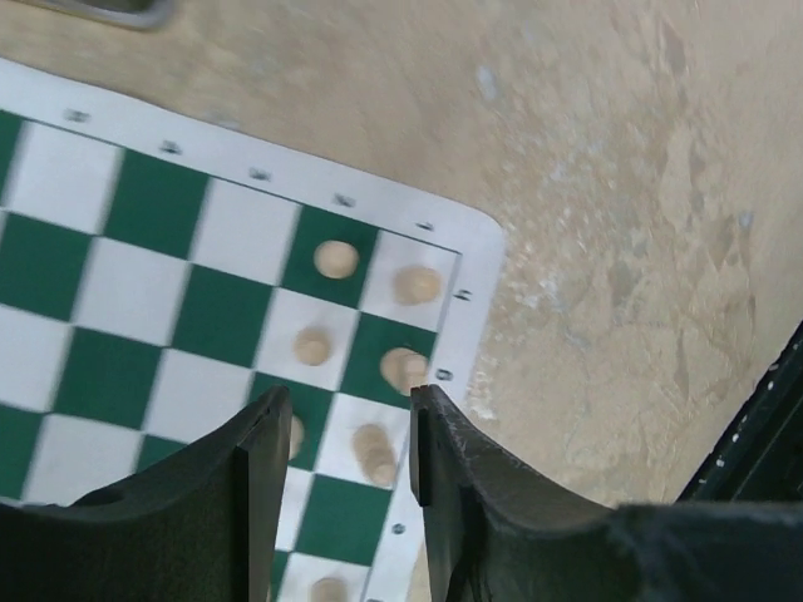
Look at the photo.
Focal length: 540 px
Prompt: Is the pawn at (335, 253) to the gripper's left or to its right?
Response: Easy: left.

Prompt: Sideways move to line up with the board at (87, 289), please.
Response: Looks like 4.4 in left.

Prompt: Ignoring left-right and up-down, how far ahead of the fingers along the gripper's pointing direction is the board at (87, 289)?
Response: 2.7 in more.

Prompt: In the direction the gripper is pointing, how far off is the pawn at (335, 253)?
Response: That'd be 3.5 in.

